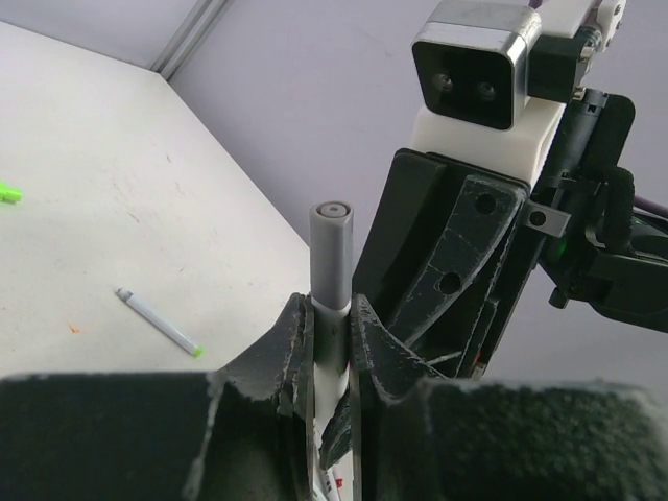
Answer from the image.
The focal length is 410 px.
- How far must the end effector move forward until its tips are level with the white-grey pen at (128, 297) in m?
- 0.095 meters.
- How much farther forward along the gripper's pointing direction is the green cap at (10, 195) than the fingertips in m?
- 0.139 meters.
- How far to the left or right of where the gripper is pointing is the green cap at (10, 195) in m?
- Left: 0.240 meters.
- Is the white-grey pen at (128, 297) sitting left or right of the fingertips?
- Left.
